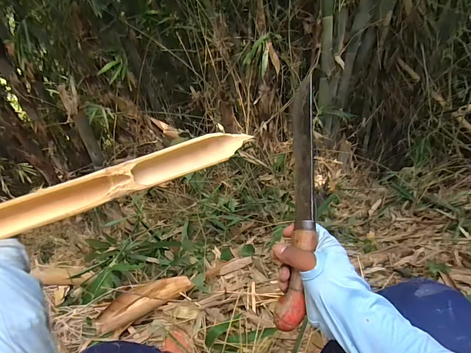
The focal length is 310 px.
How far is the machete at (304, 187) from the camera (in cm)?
42.3
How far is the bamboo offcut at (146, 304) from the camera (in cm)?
109.1
